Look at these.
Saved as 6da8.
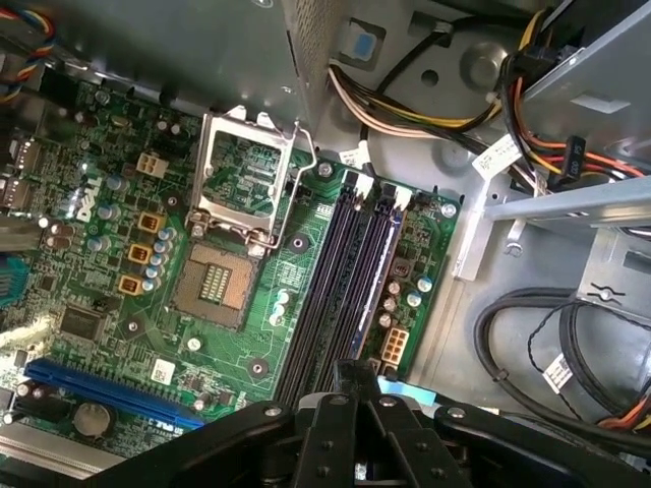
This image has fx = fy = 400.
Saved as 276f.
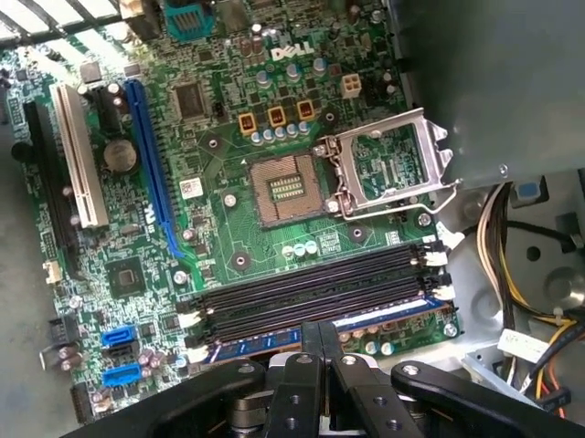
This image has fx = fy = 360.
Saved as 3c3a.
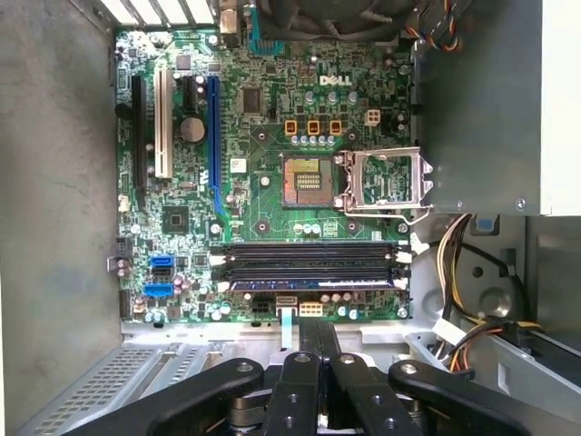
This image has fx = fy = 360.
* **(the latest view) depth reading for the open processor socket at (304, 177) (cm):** 30
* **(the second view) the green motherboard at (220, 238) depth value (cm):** 23
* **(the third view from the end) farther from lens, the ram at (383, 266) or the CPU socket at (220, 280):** CPU socket
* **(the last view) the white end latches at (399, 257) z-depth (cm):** 29
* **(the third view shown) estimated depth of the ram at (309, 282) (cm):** 29
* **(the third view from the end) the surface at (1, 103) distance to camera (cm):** 17
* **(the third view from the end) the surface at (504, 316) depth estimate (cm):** 24
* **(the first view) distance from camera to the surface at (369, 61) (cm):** 23
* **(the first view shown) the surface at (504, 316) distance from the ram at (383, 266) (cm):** 10
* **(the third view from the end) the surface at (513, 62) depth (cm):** 17
